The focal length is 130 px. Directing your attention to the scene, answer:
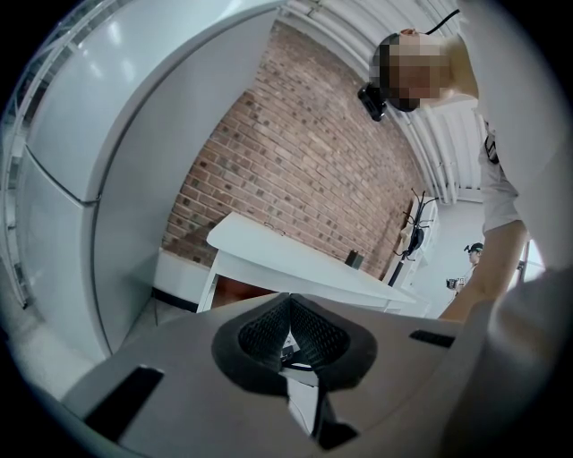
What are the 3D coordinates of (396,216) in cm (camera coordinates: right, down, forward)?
(129.8, -12.9, 138.1)

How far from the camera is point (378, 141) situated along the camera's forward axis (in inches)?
42.00

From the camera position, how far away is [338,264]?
0.81 m

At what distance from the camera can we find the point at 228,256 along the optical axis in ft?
0.87

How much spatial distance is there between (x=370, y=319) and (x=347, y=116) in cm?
137.2

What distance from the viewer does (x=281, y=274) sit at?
1.020ft

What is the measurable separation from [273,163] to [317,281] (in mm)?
731

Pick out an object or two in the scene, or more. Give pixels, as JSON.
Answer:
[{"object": "desk", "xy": [295, 259]}]

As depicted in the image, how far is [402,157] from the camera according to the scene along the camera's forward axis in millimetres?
1265

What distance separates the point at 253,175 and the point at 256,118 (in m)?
0.37

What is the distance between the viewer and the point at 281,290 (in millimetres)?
322

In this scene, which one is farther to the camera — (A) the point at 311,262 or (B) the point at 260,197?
(B) the point at 260,197

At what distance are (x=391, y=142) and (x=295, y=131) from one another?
1.21 meters

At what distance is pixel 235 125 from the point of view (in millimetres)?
653

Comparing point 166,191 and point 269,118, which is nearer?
point 166,191

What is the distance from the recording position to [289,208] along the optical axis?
34.67 inches

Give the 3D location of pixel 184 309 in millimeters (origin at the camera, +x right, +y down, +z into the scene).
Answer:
(-732, 584, 728)
